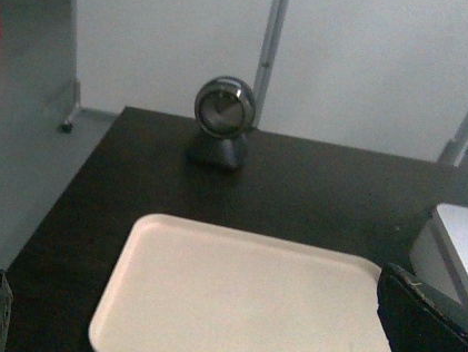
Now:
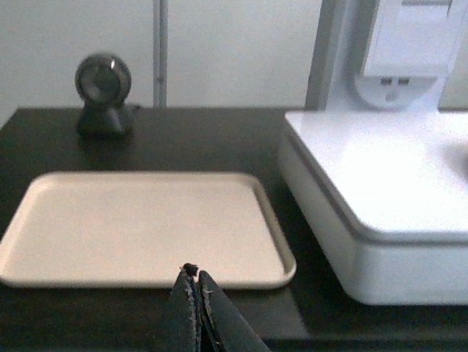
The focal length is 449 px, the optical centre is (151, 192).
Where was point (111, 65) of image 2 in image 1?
[237, 93]
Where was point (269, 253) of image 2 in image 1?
out of view
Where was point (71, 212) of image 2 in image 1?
[174, 269]
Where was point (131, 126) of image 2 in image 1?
[244, 159]
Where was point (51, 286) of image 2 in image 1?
out of view
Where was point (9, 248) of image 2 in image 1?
[108, 307]
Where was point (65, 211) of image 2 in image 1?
[167, 265]
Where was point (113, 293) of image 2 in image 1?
out of view
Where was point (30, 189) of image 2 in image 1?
[134, 231]
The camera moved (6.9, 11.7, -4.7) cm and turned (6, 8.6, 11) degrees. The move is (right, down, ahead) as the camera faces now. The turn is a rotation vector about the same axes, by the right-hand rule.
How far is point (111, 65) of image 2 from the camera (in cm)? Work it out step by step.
Match in image 1: (237, 93)
Lens distortion: small
With the camera's turn undone = (237, 93) rotated by (-6, -8.6, -11) degrees = (153, 135)
Shift in y = 135 - 65 = 70 px
Pixels from centre = 135 - 192 = -57 px
Depth = (focal length * move down - pixels from centre * move ahead) / shift = (449 * 11.7 - (-57) * (-4.7)) / 70 = (5253.3 - 267.9) / 70 = 4985.4 / 70 = 71.2 cm
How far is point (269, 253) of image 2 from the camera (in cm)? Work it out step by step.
Match in image 1: out of view, so can't triangulate
Estimated depth ≈ 46.5 cm
